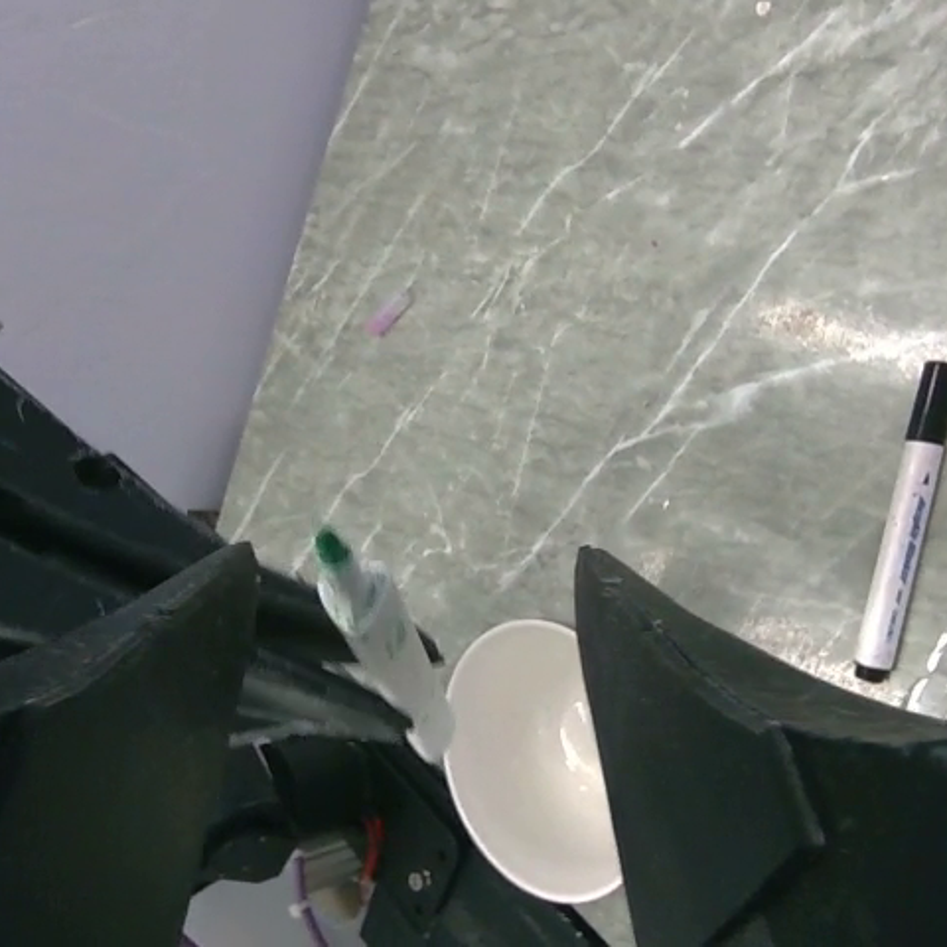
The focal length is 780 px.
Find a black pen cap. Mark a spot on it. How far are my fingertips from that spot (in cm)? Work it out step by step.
Where the fingertips would meet: pixel (410, 565), depth ≈ 14.9 cm
Black pen cap: pixel (934, 405), depth ≈ 28.4 cm
Forward = object depth - fingertip depth = 28.4 - 14.9 = 13.5 cm
Right of the fingertips ≈ 18.8 cm
Down from the fingertips ≈ -4.2 cm
Total distance = sqrt(forward^2 + right^2 + down^2) = sqrt(13.5^2 + 18.8^2 + (-4.2)^2) = 23.5 cm
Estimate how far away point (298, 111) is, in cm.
60.1
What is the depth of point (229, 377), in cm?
65.5
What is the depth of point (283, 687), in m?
0.155
